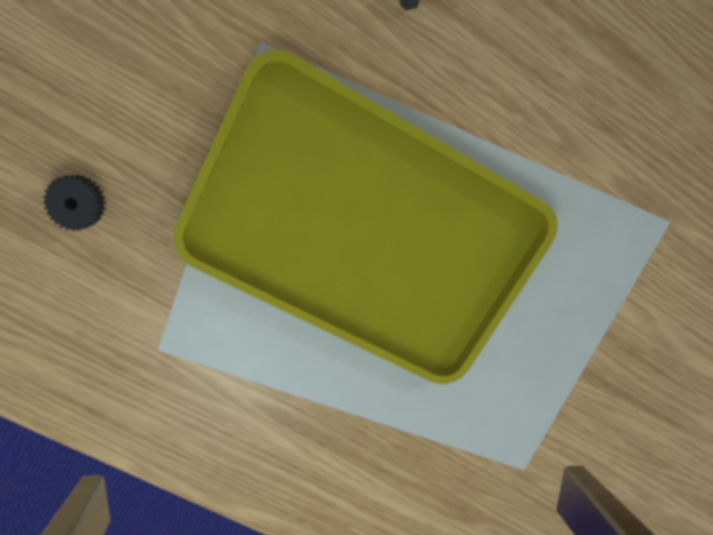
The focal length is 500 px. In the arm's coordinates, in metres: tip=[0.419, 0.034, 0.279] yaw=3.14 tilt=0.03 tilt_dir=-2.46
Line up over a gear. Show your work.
Gear: pixel (67, 207)
Spot straight below the gripper: (291, 247)
Gap right in the picture ≈ -0.159 m
Gap up in the picture ≈ 0.033 m
Picture right, in the arm's axes = (cos(yaw), sin(yaw)) = (cos(3.14), sin(3.14)) = (-1.000, 0.002)
Picture up, in the arm's axes = (-sin(yaw), cos(yaw)) = (-0.002, -1.000)
Move = gap right · picture right + gap up · picture up = -0.159 · (-1.000, 0.002) + 0.033 · (-0.002, -1.000) = (0.159, -0.033) m
Goal = tip + move = (0.419, 0.034) + (0.159, -0.033) = (0.578, 0.001) m
Distance to move = √(0.159² + (-0.033)²) = 0.162 m
Lined up to begin with (within 0.02 m)? 0.162 ≥ 0.02, so no
